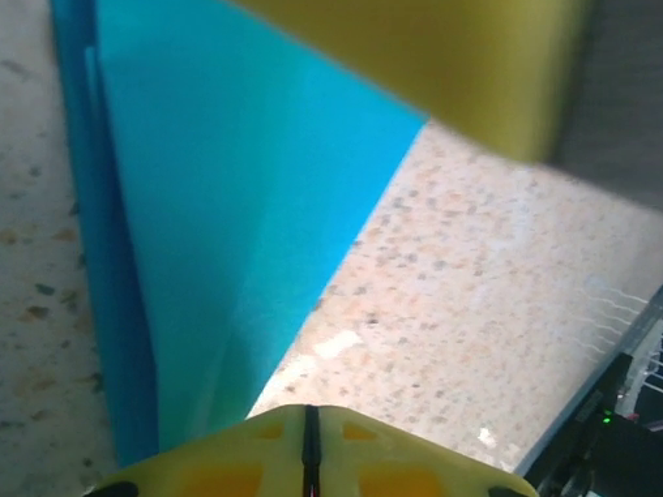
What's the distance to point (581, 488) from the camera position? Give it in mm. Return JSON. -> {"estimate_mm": 384}
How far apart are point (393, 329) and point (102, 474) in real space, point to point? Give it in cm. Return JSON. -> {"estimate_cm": 7.9}
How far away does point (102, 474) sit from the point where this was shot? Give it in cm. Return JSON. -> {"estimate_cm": 8.0}
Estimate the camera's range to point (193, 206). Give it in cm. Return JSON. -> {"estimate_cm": 7.5}
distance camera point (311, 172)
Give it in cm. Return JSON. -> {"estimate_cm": 9.2}
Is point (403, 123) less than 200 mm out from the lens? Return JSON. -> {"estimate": true}
